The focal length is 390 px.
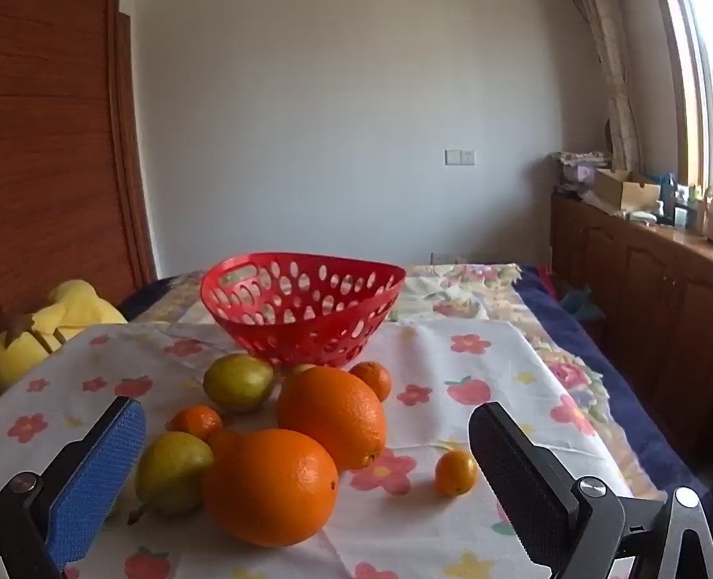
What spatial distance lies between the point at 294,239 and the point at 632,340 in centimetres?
188.1

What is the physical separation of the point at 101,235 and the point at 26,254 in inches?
14.13

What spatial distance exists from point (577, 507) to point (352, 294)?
48.0cm

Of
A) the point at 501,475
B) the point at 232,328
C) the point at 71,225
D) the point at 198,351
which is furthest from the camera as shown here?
the point at 71,225

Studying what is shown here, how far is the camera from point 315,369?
0.300 metres

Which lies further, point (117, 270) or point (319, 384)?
point (117, 270)

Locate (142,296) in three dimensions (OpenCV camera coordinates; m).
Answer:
(-0.786, 0.025, 1.292)

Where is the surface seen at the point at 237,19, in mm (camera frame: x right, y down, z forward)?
(-644, -1582, 1805)

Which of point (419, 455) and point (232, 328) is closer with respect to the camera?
point (419, 455)

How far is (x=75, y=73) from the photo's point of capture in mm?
873

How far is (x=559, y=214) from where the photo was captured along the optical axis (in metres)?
2.022

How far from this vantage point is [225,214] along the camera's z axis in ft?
7.399

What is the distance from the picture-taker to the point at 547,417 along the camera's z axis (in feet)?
1.103

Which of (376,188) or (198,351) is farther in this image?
(376,188)

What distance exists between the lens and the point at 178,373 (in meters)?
0.427

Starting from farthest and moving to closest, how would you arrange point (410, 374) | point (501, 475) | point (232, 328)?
point (410, 374)
point (232, 328)
point (501, 475)

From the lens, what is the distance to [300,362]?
0.395 metres

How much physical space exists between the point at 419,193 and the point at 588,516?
2.209 meters

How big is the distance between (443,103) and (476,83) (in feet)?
0.775

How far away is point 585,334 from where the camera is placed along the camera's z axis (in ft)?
3.360

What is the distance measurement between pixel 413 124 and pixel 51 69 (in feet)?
5.800

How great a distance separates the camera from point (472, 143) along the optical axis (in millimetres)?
2038

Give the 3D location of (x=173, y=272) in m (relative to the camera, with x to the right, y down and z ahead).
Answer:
(-1.223, -0.114, 2.418)
